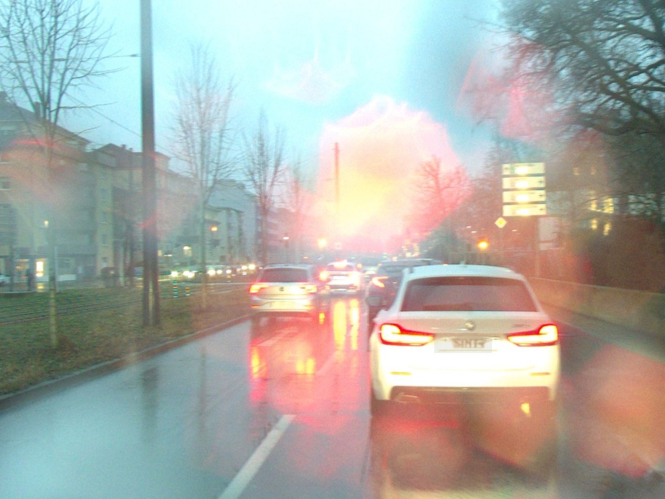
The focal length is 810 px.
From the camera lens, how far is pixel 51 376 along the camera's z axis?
10.3 m

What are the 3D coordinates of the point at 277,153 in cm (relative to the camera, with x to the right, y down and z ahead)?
(-228, -377, 3358)

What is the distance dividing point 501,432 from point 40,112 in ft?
31.8

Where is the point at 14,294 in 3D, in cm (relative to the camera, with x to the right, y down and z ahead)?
(-1441, 194, 3790)

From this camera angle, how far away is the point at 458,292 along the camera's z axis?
7.10m

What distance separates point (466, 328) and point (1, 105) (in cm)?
922

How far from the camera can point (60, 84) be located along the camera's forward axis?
46.1ft

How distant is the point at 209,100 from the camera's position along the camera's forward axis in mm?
23480

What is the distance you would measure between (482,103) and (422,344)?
28361mm

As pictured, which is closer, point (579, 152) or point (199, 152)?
point (199, 152)

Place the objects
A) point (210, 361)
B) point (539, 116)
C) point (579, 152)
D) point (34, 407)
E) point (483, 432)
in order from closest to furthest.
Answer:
point (483, 432) → point (34, 407) → point (210, 361) → point (539, 116) → point (579, 152)

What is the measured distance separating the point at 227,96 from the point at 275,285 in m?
6.99

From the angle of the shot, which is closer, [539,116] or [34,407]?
[34,407]

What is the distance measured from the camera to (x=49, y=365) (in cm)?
1167

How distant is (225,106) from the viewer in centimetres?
2365

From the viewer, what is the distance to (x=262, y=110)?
33561 mm

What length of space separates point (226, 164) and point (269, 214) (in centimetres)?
1015

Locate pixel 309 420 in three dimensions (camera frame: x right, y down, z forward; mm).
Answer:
(-203, 1441, 7192)

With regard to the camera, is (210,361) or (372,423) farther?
(210,361)

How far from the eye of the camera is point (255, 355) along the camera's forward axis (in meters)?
19.3

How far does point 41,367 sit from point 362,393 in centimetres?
618

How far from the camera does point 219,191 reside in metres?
23.2

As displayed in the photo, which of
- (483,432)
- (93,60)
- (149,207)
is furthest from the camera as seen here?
(149,207)
